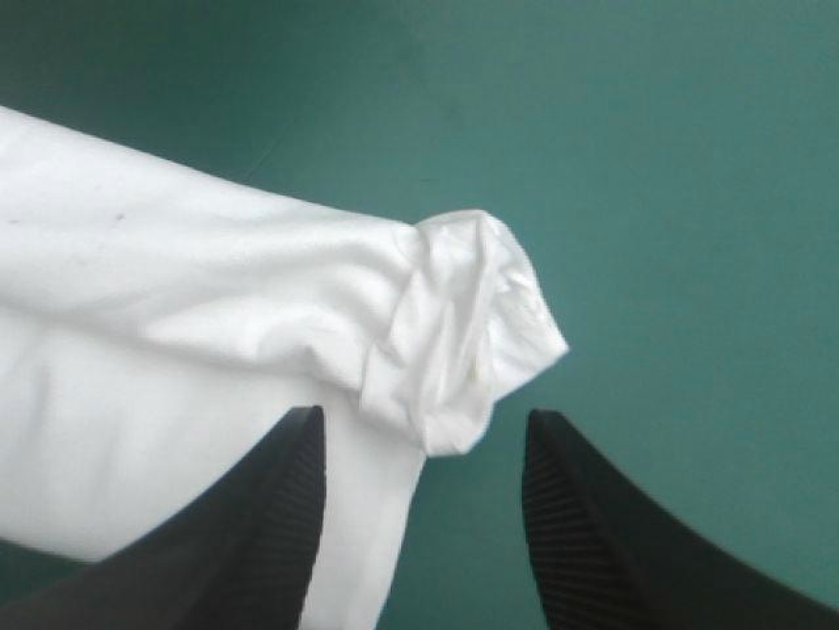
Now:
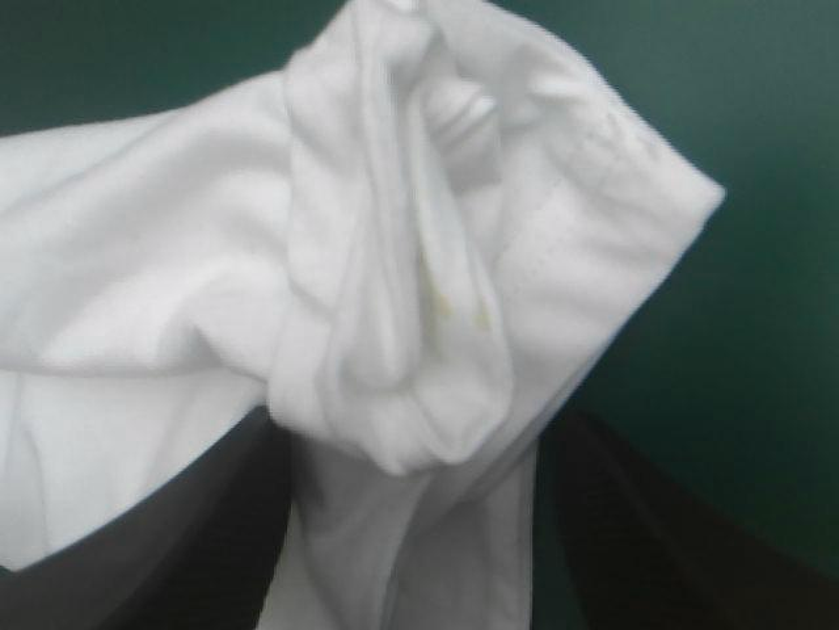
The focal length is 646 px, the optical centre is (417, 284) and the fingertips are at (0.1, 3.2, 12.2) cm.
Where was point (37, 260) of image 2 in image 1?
[189, 269]
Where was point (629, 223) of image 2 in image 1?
[526, 350]
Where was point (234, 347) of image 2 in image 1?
[336, 365]
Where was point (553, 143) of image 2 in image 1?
[502, 301]
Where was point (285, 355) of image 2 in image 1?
[372, 379]
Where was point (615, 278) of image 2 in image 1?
[511, 374]
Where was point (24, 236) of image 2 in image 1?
[186, 252]
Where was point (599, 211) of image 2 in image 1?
[512, 339]
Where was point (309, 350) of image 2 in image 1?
[386, 380]
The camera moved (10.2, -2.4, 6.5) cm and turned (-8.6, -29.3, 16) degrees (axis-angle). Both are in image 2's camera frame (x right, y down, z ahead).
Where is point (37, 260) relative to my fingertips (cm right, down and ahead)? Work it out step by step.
In image 1: (189, 269)
Lens distortion: small
With the camera's turn undone = (189, 269) rotated by (8.6, 29.3, -16) degrees = (516, 189)
Shift in x = 516 - 37 = 479 px
Pixels from centre = 516 - 417 = 99 px
Depth = (focal length * move right - pixels from centre * move ahead) / shift = (646 * 10.2 - 99 * 6.5) / 479 = (6589.2 - 643.5) / 479 = 5945.7 / 479 = 12.4 cm
Right of the camera = (x - centre x) * depth / focal length = (37 - 417) * 12.4 / 646 = -7.3 cm
Down from the camera = (y - centre y) * depth / focal length = (260 - 284) * 12.4 / 646 = -0.5 cm
Offset = (right, down, depth) - fingertips = (-7.3, -0.5, 12.4) - (0.1, 3.2, 12.2) = (-7.4, -3.7, 0.2) cm
Would the fingertips close on that exact spot? no
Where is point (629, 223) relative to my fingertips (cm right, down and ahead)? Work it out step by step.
In image 1: (526, 350)
Lens distortion: small
With the camera's turn undone = (526, 350) rotated by (8.6, 29.3, -16) degrees = (937, 159)
Shift in x = 937 - 629 = 308 px
Pixels from centre = 937 - 417 = 520 px
Depth = (focal length * move right - pixels from centre * move ahead) / shift = (646 * 10.2 - 520 * 6.5) / 308 = (6589.2 - 3380) / 308 = 3209.2 / 308 = 10.4 cm
Right of the camera = (x - centre x) * depth / focal length = (629 - 417) * 10.4 / 646 = 3.4 cm
Down from the camera = (y - centre y) * depth / focal length = (223 - 284) * 10.4 / 646 = -1.0 cm
Offset = (right, down, depth) - fingertips = (3.4, -1.0, 10.4) - (0.1, 3.2, 12.2) = (3.3, -4.2, -1.8) cm
Would the fingertips close on that exact spot? no
